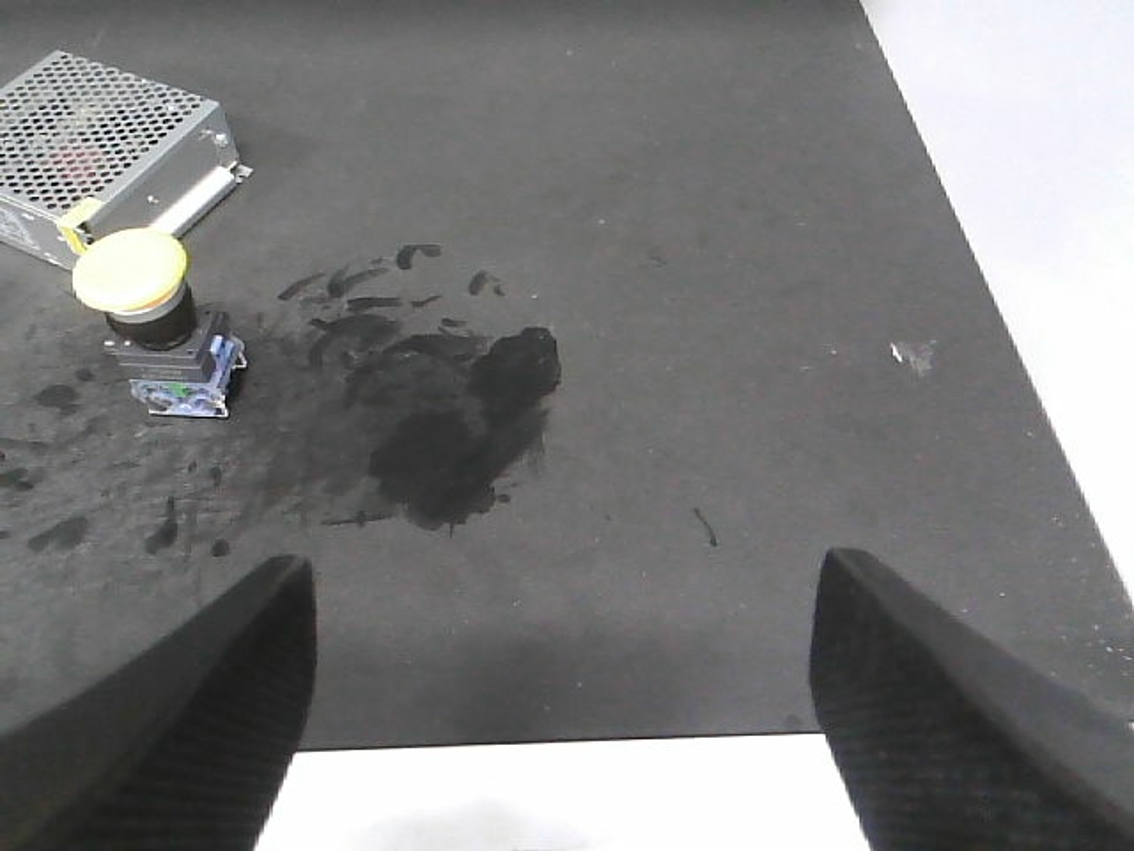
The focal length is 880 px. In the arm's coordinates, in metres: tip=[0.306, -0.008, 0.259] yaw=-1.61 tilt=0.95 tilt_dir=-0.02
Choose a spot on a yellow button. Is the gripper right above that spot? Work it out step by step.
Yellow button: at (132, 270)
Going straight down, the gripper lands at: (564, 808)
Offset right in the picture ≈ -0.156 m
Offset up in the picture ≈ 0.169 m
Picture right, in the arm's axes = (cos(yaw), sin(yaw)) = (cos(-1.61), sin(-1.61)) = (-0.039, -0.999)
Picture up, in the arm's axes = (-sin(yaw), cos(yaw)) = (0.999, -0.039)
Move = offset right * picture right + offset up * picture up = -0.156 * (-0.039, -0.999) + 0.169 * (0.999, -0.039) = (0.175, 0.149) m
Goal = tip + move = (0.306, -0.008) + (0.175, 0.149) = (0.481, 0.141) m
Distance to move = sqrt(0.175^2 + 0.149^2) = 0.230 m
Lined up (within 0.02 m)? 0.230 >= 0.02, so no
